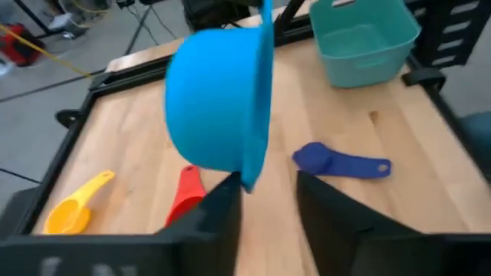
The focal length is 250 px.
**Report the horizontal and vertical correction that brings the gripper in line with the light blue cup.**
left 0.021 meters; up 0.046 meters

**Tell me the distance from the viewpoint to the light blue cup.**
~0.093 meters

